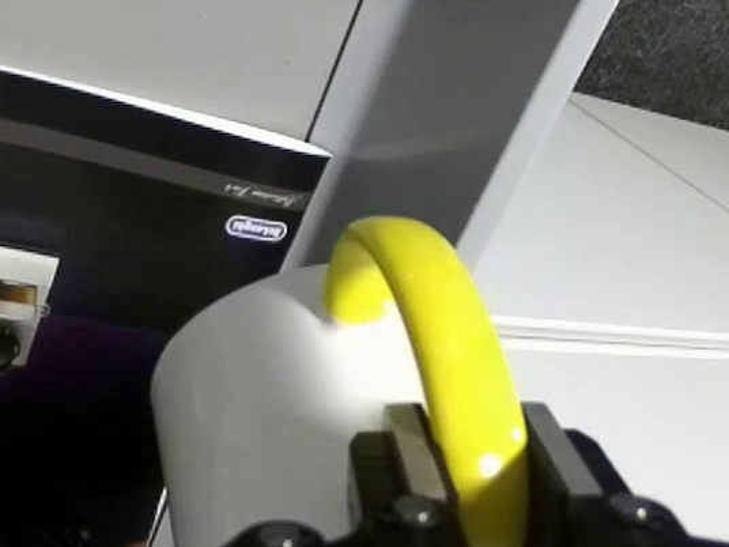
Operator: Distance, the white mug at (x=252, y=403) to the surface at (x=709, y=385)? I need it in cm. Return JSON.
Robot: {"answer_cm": 40.9}
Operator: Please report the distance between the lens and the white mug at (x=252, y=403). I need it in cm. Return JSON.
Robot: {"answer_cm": 19.2}
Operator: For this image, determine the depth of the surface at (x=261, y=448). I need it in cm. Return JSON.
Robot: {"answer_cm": 18.5}
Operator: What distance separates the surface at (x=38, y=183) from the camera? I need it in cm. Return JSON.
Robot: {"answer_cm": 27.1}
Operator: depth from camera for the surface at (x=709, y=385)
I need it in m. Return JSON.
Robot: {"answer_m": 0.538}
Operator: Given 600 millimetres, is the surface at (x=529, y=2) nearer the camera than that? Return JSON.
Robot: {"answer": true}
